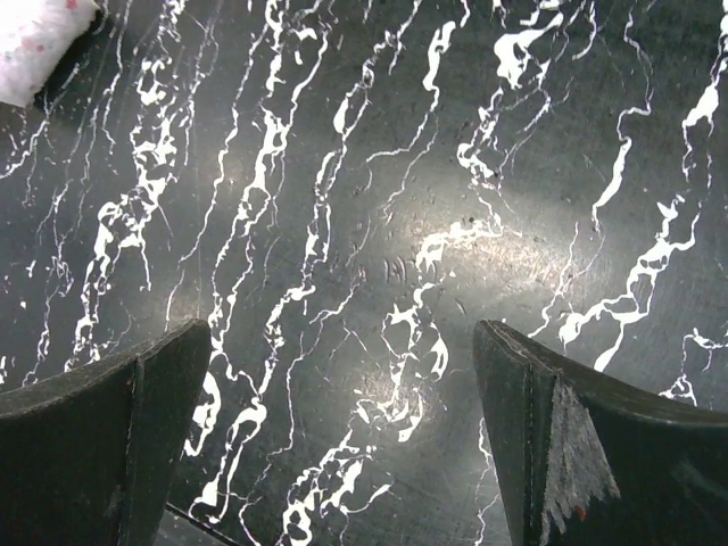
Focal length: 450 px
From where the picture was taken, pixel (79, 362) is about 394 mm away.
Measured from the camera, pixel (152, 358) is 106 mm away.
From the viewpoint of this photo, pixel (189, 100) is 381 mm away.
